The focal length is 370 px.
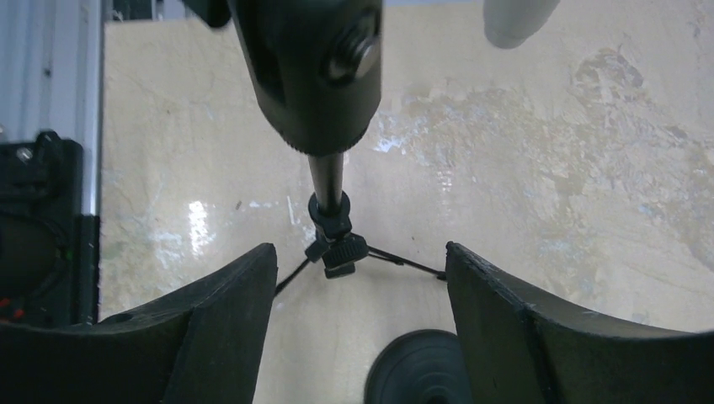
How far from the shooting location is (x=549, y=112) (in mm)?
364

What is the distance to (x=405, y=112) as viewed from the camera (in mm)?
352

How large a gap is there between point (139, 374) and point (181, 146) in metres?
0.310

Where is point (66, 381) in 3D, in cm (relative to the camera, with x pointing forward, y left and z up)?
(4.7, 3.9, -2.3)

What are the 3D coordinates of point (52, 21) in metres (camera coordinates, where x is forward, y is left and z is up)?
(0.342, 0.294, 0.175)

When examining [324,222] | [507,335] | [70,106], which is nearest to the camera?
[507,335]

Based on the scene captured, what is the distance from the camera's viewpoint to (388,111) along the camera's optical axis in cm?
35.1

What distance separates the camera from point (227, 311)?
0.093m

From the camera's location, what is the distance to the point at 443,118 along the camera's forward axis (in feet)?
1.160

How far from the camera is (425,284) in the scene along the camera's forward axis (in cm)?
31.7

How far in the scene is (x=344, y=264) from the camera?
0.179 m

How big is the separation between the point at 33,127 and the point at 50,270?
0.135 meters

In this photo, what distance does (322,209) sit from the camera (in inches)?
6.12

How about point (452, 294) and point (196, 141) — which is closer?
point (452, 294)

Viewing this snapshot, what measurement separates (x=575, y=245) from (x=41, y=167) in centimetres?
46.1

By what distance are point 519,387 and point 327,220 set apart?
0.102m

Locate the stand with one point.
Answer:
[327,181]

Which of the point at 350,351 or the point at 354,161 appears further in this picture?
the point at 354,161
